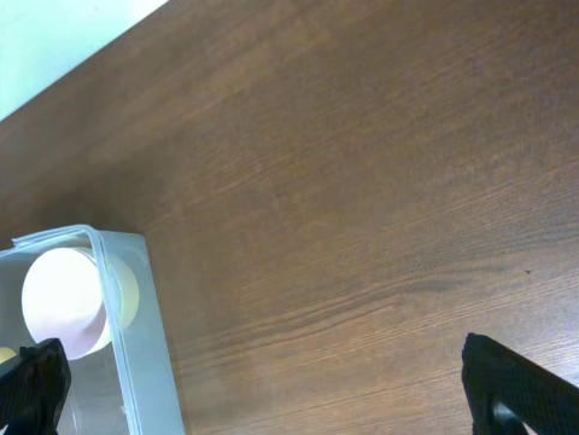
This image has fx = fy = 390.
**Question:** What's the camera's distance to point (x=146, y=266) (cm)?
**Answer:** 45.5 cm

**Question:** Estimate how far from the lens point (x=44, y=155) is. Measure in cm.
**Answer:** 50.6 cm

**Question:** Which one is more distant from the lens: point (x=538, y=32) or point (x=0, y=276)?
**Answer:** Point (x=0, y=276)

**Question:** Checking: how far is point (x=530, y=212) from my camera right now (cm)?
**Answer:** 36.0 cm

